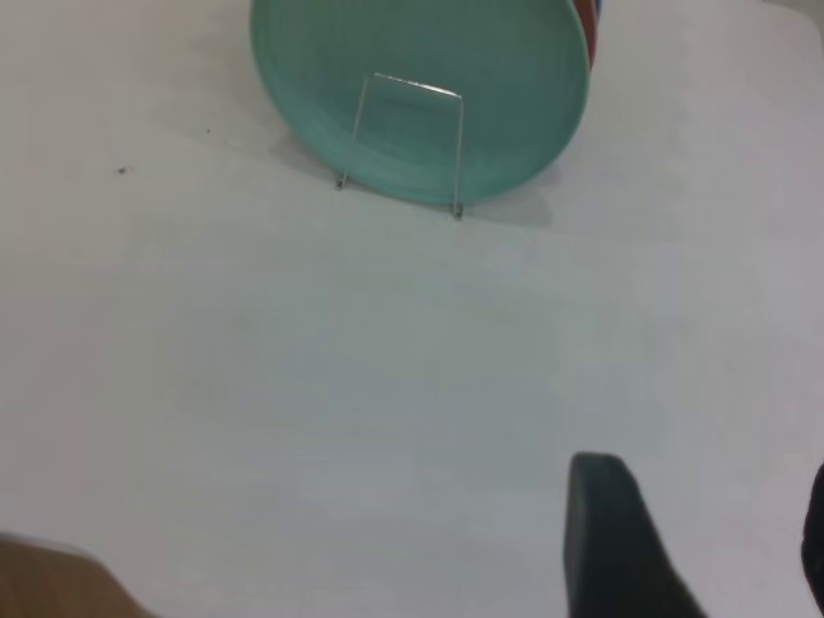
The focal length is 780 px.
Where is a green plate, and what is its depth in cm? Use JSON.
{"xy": [426, 52], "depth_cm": 50.6}
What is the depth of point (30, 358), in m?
0.455
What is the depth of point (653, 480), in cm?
45.3
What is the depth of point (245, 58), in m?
0.596
